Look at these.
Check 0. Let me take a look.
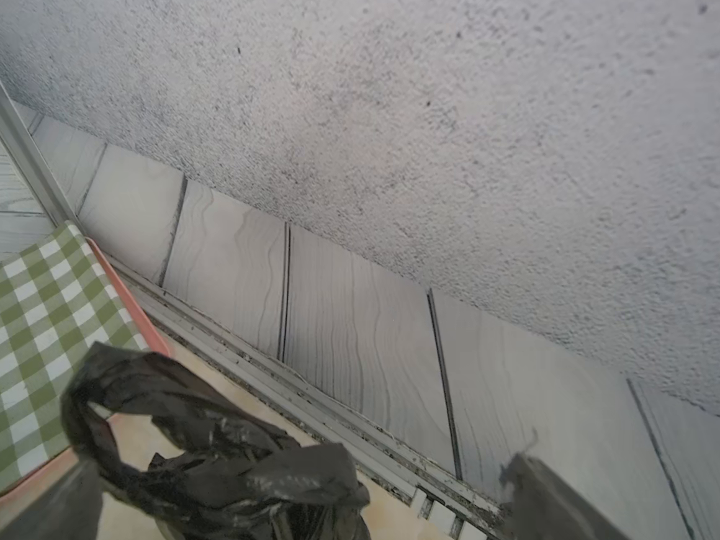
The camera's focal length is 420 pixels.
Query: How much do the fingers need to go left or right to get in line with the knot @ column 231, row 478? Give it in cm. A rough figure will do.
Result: 2 left
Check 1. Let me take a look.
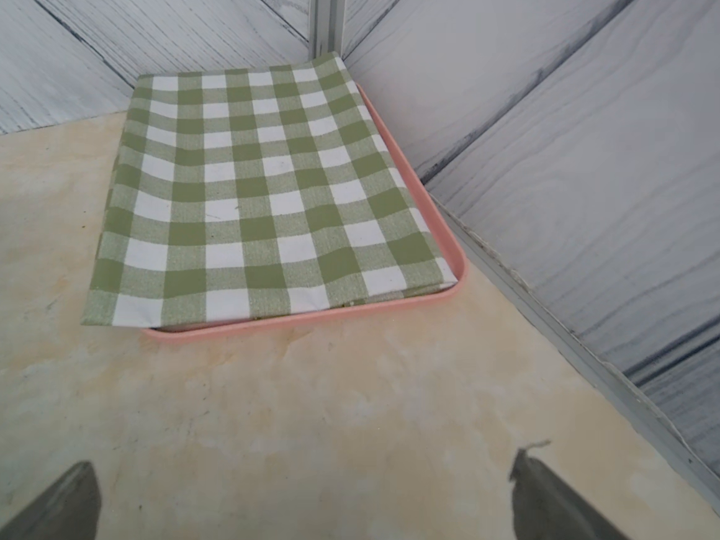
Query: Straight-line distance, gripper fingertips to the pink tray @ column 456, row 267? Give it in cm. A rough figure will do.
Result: 20
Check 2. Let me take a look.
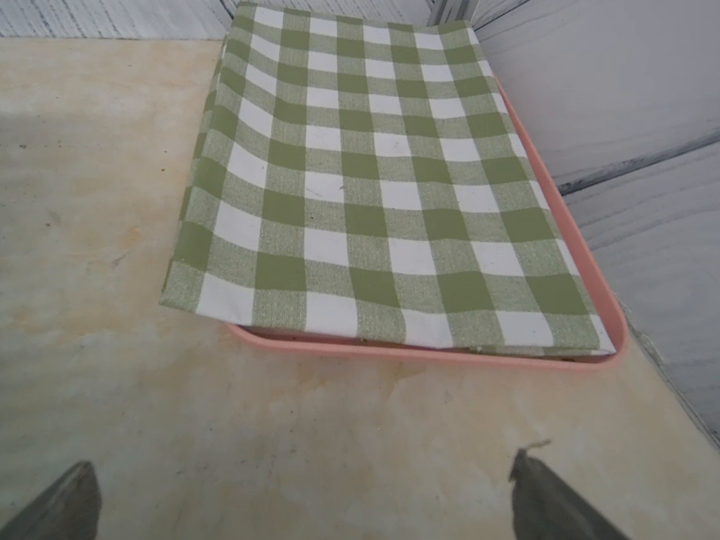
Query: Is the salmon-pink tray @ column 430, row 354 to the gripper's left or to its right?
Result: right
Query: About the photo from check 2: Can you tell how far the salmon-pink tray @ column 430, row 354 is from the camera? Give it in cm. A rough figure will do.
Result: 19
